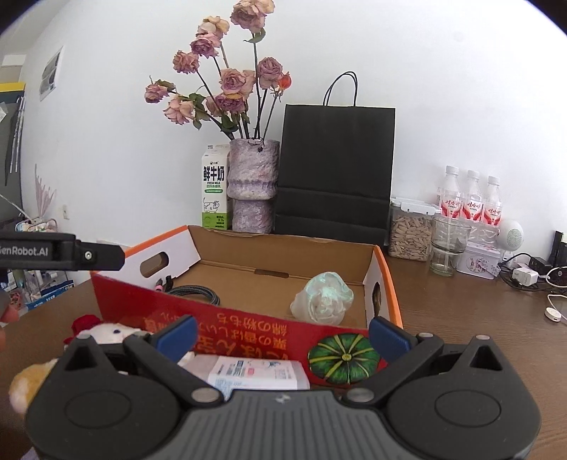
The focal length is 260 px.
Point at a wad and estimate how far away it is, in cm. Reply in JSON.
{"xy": [322, 299], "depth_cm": 27.4}
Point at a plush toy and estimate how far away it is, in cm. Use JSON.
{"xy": [106, 332], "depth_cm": 17.3}
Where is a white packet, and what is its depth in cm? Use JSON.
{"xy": [257, 377], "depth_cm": 16.1}
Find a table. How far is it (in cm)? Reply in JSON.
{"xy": [478, 318], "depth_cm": 31.1}
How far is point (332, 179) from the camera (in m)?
0.548
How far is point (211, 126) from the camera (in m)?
0.715
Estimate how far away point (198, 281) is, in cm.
40.4
